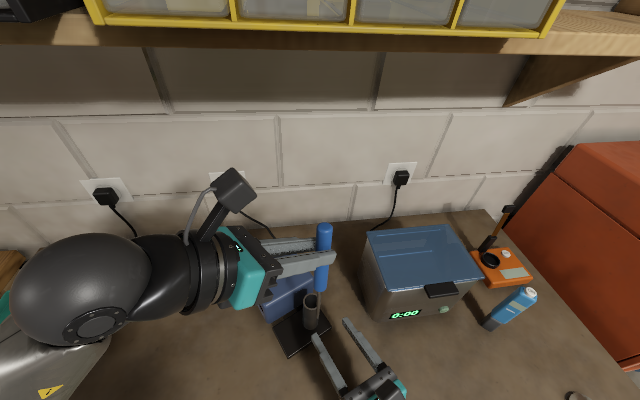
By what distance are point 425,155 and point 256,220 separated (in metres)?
0.48

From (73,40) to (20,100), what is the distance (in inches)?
14.28

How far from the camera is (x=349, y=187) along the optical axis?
71.4cm

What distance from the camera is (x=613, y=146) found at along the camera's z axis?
672 mm

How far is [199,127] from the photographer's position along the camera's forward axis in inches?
20.81

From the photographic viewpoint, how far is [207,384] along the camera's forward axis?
18.85 inches

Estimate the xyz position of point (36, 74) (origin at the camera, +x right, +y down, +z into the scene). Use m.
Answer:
(-0.463, -0.205, 0.421)

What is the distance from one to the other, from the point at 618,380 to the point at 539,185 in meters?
0.54

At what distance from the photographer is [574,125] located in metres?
0.69

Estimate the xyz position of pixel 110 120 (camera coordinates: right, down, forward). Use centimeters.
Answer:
(-40.0, -15.2, 49.3)

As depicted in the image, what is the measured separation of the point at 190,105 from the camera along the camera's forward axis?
0.50m

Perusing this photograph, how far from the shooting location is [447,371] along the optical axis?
0.52 metres

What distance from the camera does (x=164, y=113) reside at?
0.50 m

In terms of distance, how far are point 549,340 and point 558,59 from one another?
0.58 m

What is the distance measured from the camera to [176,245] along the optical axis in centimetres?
19.7

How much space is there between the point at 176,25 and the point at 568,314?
916 mm

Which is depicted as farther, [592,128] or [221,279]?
[592,128]

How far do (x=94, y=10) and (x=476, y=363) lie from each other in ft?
2.49

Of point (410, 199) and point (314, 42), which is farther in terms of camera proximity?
point (410, 199)

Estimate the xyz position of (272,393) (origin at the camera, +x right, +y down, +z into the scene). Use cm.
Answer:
(-8.7, 35.6, 47.5)

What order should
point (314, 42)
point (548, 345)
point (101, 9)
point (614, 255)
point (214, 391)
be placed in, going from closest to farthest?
point (101, 9) < point (314, 42) < point (214, 391) < point (548, 345) < point (614, 255)

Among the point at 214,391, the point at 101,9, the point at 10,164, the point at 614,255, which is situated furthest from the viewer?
the point at 614,255
